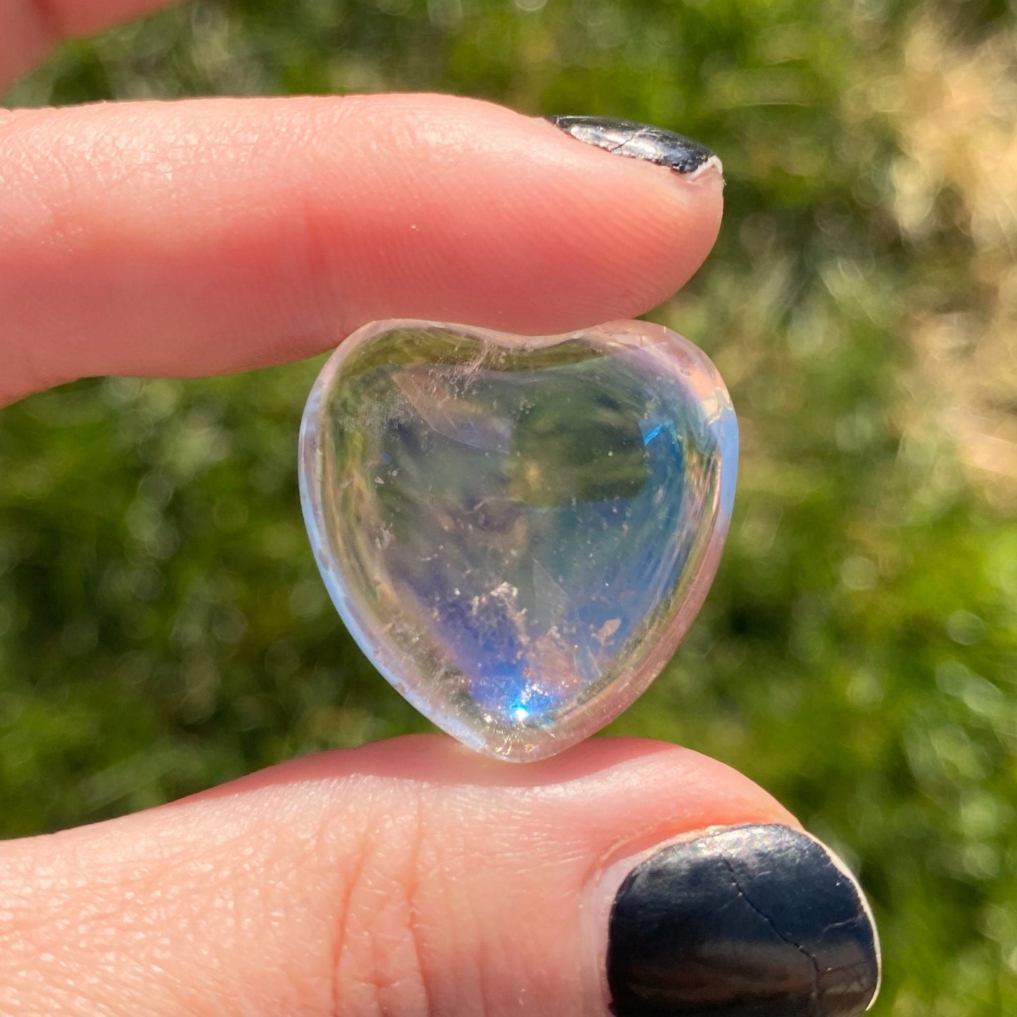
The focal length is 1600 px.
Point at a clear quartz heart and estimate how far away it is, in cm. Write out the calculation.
Location: (516, 516)
Endpoints: (349, 340), (660, 666)
Span in pixels = √((660 − 349)² + (666 − 340)²) = 451 px
Physical span ≈ 2.5 cm
Distance from the camera = focal length × physical span ÷ span in pixels = 1600 × 2.5 ÷ 451 = 8.9 cm
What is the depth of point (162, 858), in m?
0.09
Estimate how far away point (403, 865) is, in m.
0.09
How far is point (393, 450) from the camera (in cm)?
9.1
